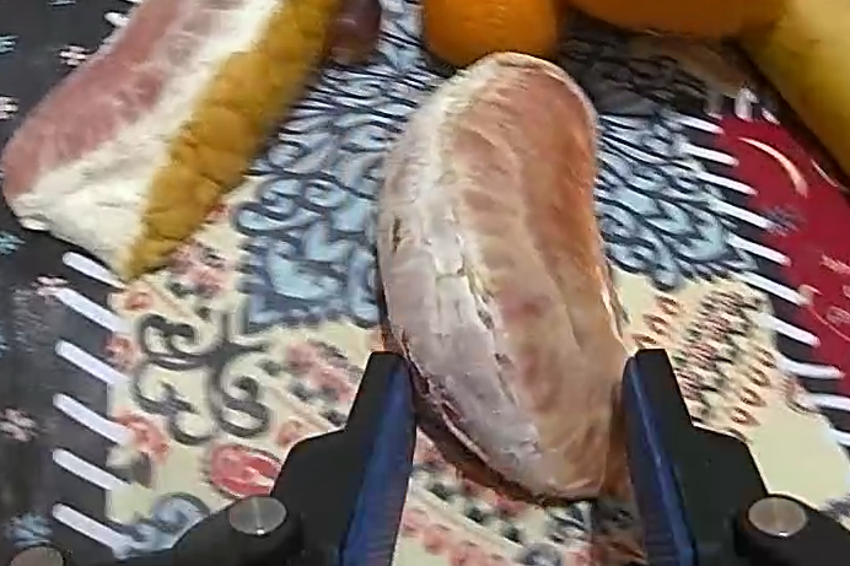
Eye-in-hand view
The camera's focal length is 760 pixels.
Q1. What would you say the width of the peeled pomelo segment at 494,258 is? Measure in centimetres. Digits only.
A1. 3.9

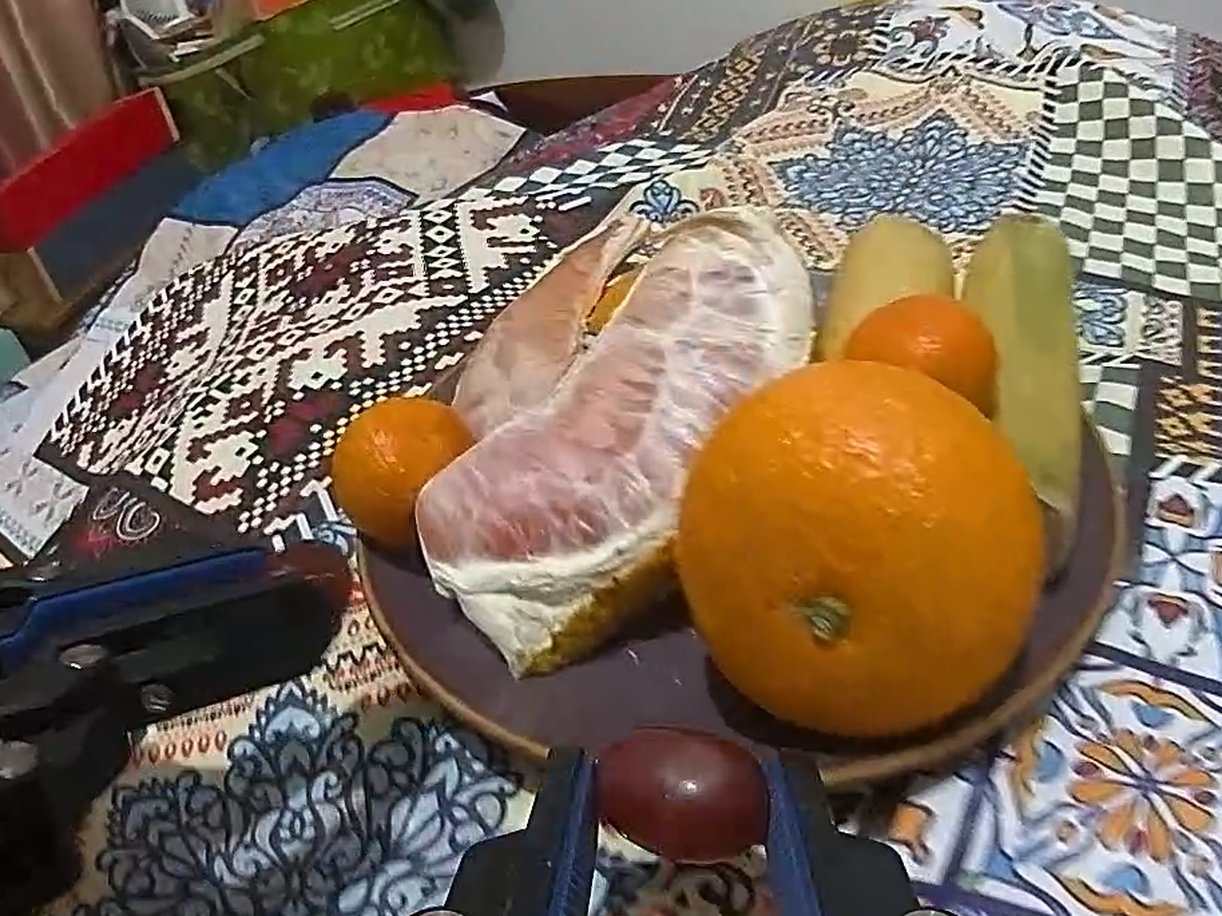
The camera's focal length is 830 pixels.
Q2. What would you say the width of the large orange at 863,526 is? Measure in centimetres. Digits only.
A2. 6.2

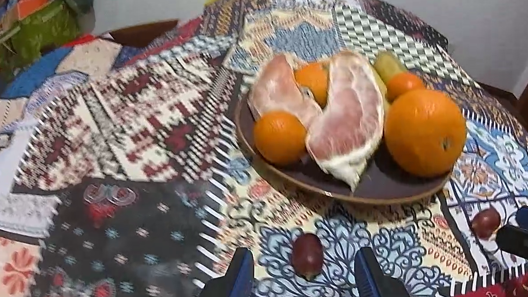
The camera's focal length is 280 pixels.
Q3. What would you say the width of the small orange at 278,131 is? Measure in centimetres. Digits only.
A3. 3.2

